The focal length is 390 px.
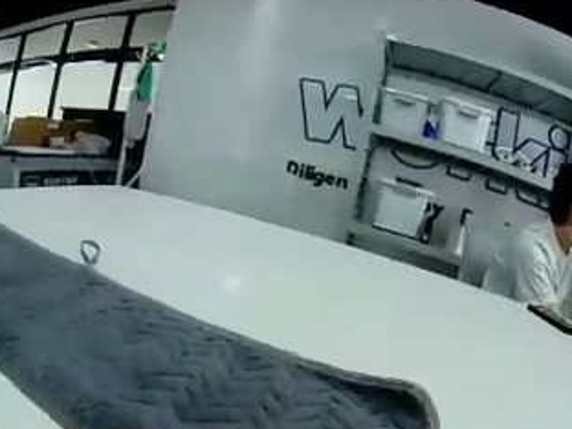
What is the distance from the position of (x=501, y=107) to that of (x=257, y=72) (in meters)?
1.792

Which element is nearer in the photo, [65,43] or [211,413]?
[211,413]

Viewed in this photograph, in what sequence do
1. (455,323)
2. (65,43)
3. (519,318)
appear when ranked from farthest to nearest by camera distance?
(65,43) > (519,318) > (455,323)

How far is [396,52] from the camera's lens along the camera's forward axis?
237.6 centimetres

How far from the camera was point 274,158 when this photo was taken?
267.5cm

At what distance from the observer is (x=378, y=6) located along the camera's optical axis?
2630 millimetres

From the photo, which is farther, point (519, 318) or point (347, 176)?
point (347, 176)

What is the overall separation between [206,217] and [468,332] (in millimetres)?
686

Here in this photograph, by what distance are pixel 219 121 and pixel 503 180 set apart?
6.648 feet

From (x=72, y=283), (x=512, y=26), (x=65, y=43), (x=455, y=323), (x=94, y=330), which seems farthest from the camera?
(x=65, y=43)

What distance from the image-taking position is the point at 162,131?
2814mm

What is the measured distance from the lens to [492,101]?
2455 millimetres

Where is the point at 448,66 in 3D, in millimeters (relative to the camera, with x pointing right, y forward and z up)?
(1106, 2313, 1009)

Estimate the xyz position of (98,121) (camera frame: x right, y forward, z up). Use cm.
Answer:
(-173.5, 329.0, 93.0)

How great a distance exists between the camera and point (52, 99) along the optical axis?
3903 mm

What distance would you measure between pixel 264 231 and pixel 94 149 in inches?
85.89

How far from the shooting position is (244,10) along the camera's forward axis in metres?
2.633

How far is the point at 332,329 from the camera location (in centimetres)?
43.7

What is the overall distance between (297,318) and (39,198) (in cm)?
71.8

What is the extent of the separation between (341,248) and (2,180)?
202.4 centimetres

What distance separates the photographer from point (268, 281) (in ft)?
1.843

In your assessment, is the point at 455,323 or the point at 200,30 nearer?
the point at 455,323

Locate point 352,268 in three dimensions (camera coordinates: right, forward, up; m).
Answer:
(0.138, 0.780, -0.108)
